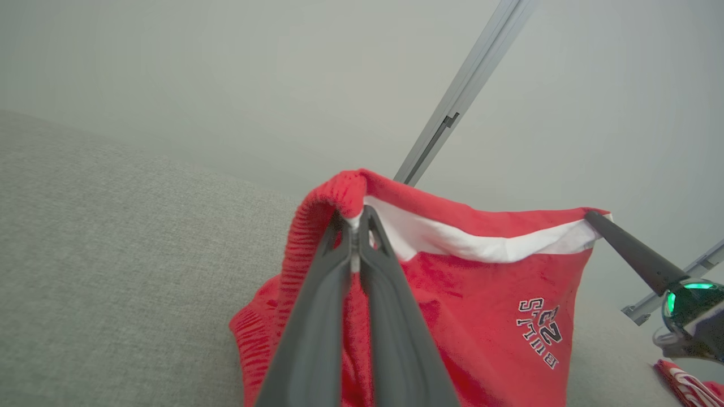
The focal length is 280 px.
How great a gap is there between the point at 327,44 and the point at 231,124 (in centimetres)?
23.9

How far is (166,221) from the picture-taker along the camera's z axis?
0.711 feet

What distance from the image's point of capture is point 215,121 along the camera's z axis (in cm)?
53.3

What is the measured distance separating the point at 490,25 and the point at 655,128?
1.663 ft

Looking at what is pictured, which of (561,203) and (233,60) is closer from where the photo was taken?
(233,60)

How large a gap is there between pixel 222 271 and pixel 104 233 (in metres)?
0.08

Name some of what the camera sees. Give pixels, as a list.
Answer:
- garment (481, 294)

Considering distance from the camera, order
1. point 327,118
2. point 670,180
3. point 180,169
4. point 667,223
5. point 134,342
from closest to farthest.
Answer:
point 134,342, point 180,169, point 327,118, point 670,180, point 667,223

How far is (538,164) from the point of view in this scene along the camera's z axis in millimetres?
662

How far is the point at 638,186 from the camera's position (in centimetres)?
70.8

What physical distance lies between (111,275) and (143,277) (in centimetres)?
1.8

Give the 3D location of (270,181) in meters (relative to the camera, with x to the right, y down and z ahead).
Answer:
(-0.202, -0.031, 0.608)

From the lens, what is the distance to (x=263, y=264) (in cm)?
22.4

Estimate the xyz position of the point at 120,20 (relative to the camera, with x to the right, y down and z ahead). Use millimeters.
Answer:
(-400, -289, 433)

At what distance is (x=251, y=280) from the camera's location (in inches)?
8.14

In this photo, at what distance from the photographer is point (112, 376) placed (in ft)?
0.42

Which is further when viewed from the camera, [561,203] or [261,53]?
[561,203]

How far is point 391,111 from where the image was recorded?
558 mm
